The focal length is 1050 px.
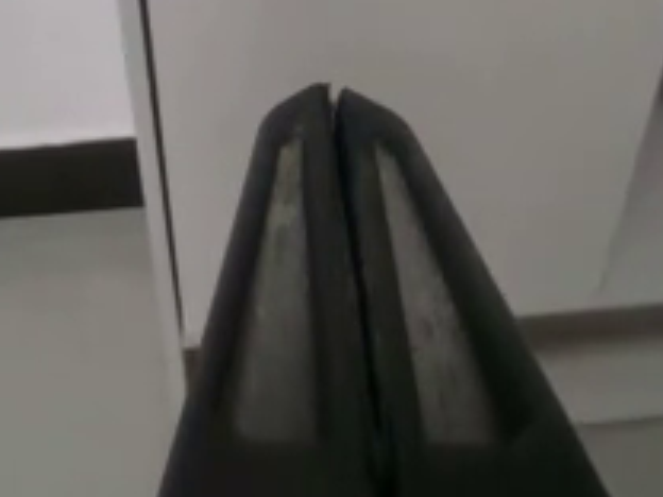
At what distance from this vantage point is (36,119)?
74.0 cm

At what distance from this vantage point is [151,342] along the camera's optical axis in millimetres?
720

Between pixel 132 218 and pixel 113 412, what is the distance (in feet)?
0.556

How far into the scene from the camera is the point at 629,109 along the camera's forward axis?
480 millimetres

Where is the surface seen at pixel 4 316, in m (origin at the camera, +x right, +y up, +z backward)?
(-0.231, -0.048, -0.731)

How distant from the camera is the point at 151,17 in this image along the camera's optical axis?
1.292 ft

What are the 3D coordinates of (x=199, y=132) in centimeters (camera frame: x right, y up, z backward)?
(-5.6, 4.9, -44.0)

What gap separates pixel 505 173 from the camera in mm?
494

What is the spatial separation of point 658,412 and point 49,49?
46.3cm

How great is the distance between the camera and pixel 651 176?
2.186 feet

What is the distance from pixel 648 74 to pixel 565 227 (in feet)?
0.310

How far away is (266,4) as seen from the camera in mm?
401

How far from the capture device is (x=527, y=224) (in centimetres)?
52.4

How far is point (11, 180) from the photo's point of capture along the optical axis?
0.766m

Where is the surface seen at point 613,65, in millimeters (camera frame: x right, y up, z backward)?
(120, 79, -458)
